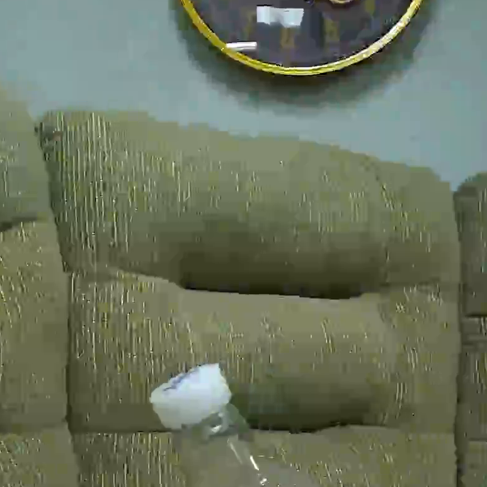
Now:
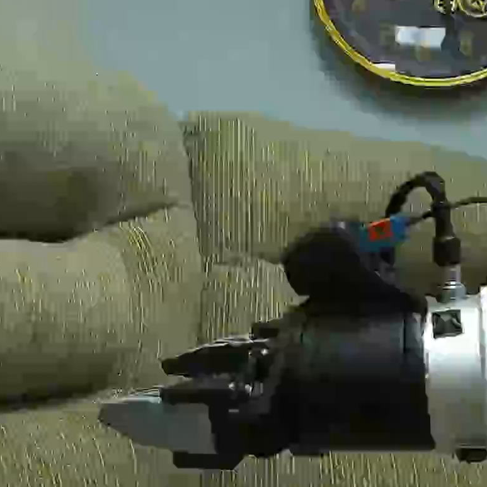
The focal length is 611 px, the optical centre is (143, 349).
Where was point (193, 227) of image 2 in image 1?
[55, 241]
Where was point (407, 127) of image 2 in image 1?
[272, 118]
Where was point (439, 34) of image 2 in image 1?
[301, 17]
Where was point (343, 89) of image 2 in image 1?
[207, 78]
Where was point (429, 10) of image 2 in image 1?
out of view
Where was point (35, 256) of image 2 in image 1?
out of view
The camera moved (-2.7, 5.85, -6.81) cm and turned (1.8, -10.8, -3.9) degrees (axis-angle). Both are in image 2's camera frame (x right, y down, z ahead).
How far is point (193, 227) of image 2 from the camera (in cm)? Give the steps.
Match in image 1: (55, 241)
Lens distortion: small
Corrected for the turn = (55, 241) rotated by (-1.8, 10.8, 3.9) degrees = (178, 260)
Shift in y = 260 − 227 = 33 px
Pixels from centre = 260 − 349 = -89 px
Depth = (focal length × move down − pixels from centre × move ahead) / shift = (611 × 5.85 − (-89) × (-6.81)) / 33 = (3574.35 − 606.09) / 33 = 2968.26 / 33 = 89.9 cm
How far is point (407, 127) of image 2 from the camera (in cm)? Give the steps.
Match in image 1: (272, 118)
Lens distortion: too large to triangulate
Depth by eye ≈ 141.1 cm
